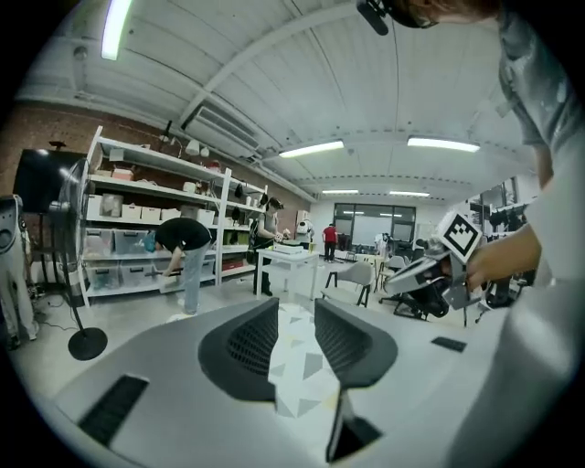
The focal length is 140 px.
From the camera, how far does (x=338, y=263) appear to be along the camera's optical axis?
4.96 m

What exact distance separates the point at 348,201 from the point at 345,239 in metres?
1.52

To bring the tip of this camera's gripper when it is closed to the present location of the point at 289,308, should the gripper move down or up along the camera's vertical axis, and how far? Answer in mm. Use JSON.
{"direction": "down", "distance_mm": 352}

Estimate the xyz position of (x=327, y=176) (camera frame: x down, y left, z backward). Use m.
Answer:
(-1.835, -1.060, -4.230)

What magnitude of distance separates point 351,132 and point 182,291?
380.0cm

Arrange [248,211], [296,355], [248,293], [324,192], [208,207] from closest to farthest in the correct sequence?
1. [296,355]
2. [248,293]
3. [208,207]
4. [248,211]
5. [324,192]

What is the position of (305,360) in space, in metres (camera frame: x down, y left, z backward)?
(0.438, -0.037, -0.372)

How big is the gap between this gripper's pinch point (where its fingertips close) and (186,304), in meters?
1.84

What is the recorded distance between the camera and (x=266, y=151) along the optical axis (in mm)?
2984

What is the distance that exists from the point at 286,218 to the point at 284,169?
5.652 ft

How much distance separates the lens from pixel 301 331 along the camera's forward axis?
0.52m

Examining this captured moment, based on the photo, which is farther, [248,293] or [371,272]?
[248,293]

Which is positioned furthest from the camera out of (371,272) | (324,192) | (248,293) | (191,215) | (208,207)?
(324,192)

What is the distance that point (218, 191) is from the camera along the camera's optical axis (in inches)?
101.28

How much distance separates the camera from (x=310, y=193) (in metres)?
5.44

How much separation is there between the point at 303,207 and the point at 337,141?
162.25 inches

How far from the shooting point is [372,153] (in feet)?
8.23

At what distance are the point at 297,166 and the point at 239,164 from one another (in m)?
1.62

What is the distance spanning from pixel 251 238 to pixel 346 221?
4283 millimetres

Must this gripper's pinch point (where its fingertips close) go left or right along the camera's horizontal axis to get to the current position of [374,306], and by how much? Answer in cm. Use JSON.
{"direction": "right", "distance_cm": 130.1}

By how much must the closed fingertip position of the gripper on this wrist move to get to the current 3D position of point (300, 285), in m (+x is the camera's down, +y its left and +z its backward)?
(0.980, -0.095, -2.498)

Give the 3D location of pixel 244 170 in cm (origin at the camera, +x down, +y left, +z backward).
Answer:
(-156.2, 125.4, -313.8)

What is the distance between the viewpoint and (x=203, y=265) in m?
1.90

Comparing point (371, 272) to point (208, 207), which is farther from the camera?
point (208, 207)

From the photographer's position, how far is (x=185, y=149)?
184.0 centimetres

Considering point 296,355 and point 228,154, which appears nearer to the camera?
point 296,355

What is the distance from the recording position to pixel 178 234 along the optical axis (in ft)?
3.69
